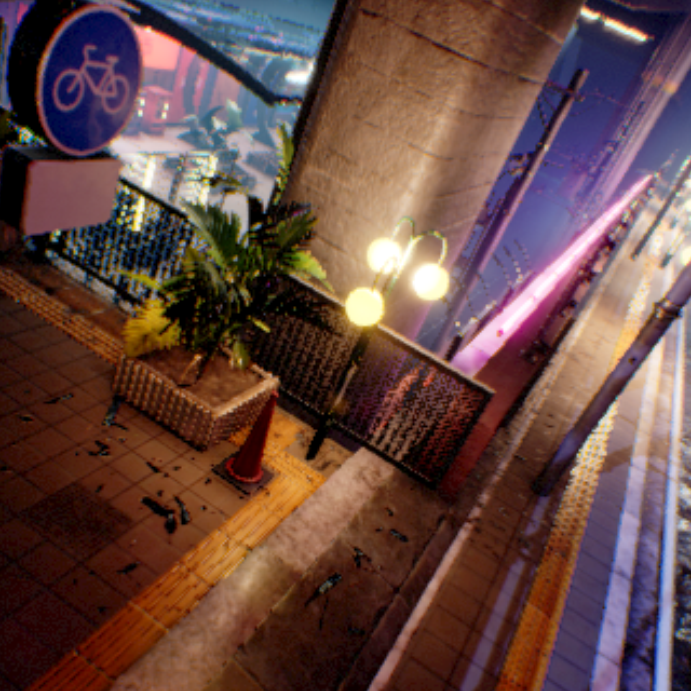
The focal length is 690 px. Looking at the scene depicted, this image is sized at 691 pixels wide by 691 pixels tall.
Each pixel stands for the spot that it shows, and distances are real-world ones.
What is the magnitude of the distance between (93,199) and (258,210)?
2.30 metres

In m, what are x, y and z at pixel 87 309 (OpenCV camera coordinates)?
(-2.67, -0.32, 7.12)

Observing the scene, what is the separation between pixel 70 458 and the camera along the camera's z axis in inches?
202

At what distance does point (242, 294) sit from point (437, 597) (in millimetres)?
2963

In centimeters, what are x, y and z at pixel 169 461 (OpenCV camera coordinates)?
(-146, 98, 557)

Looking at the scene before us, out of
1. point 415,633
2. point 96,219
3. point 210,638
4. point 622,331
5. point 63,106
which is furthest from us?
point 622,331

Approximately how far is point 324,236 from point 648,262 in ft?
63.5

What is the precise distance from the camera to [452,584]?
231 inches

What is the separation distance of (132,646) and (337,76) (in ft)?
17.1

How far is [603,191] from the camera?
1413 inches

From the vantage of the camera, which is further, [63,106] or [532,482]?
[532,482]

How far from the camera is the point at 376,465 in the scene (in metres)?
6.59

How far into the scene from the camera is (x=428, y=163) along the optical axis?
6.62m

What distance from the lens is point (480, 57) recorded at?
627cm

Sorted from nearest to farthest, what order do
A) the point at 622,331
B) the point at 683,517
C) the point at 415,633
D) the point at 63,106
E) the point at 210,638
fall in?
the point at 63,106 < the point at 210,638 < the point at 415,633 < the point at 683,517 < the point at 622,331

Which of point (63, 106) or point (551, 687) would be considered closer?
point (63, 106)

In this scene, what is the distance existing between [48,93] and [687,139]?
70130mm

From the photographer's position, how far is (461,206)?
811cm

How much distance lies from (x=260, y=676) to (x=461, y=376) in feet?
10.3

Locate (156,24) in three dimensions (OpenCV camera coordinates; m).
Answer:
(-5.32, -8.71, 20.46)

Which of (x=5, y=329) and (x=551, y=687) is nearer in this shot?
(x=551, y=687)

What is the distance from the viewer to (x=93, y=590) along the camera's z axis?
4.18 meters

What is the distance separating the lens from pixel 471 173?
775 centimetres
